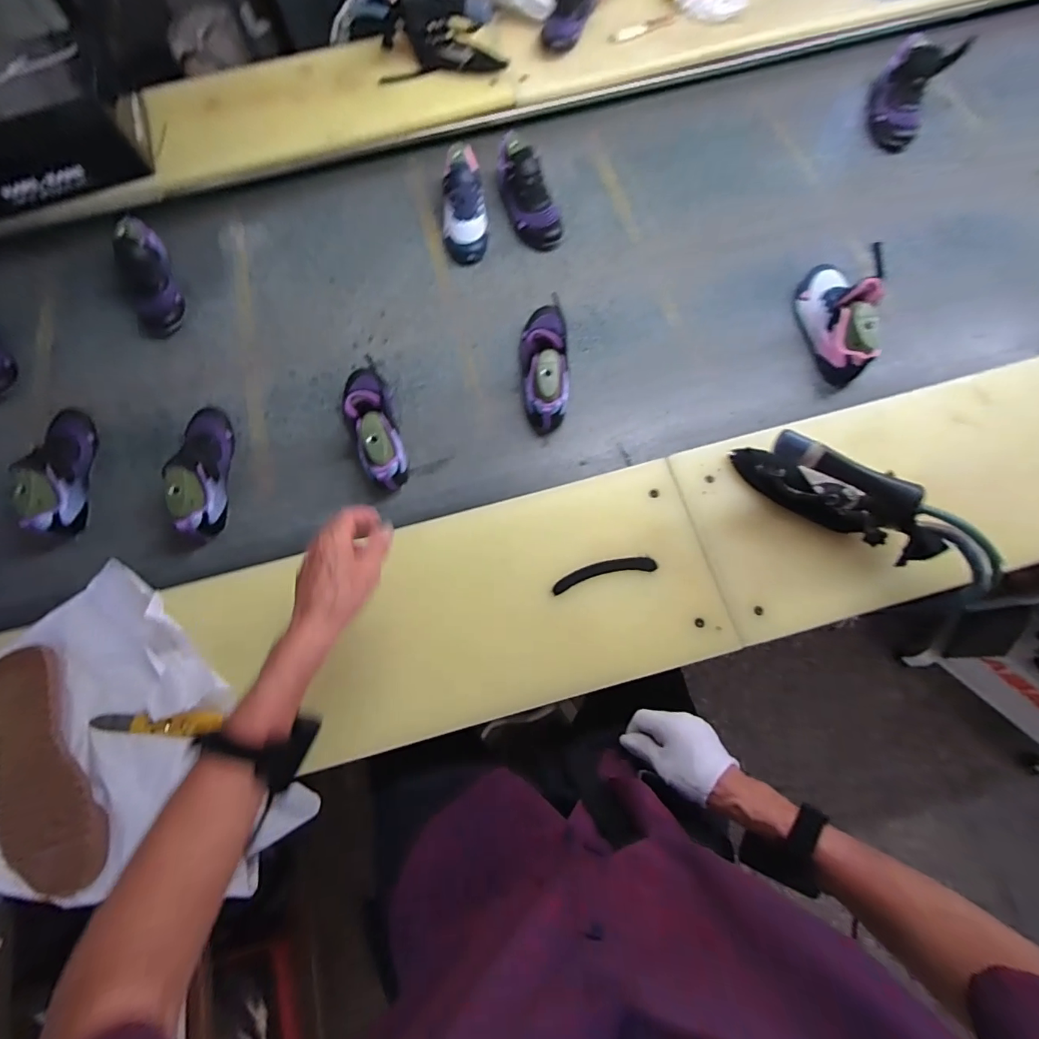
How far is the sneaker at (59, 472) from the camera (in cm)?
69.6
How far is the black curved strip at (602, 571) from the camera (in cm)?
61.3
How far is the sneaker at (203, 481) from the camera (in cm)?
69.2
